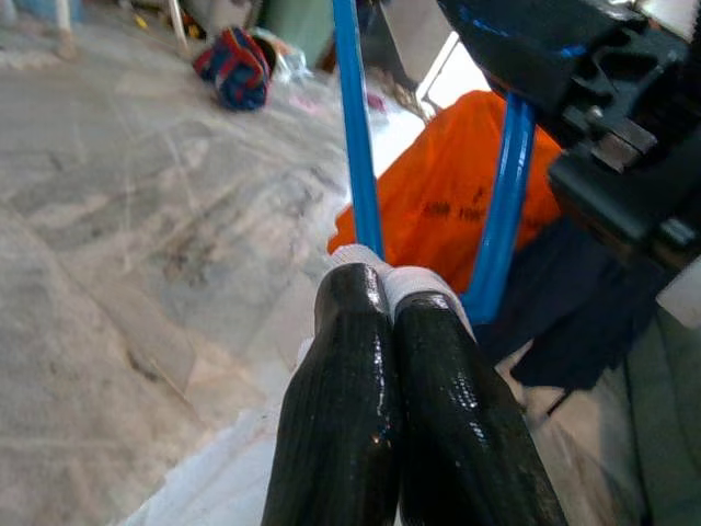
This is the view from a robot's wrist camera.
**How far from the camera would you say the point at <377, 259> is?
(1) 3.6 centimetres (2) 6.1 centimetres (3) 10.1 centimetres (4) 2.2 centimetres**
(3) 10.1 centimetres

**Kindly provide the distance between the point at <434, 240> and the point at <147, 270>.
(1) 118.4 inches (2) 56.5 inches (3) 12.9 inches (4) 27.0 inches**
(4) 27.0 inches

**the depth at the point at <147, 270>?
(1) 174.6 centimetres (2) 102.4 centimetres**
(2) 102.4 centimetres

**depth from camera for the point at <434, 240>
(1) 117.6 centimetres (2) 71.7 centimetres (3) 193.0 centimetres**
(2) 71.7 centimetres

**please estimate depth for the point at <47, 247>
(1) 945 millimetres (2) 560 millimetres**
(1) 945 millimetres

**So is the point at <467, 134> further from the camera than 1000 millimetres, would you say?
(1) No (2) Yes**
(1) No

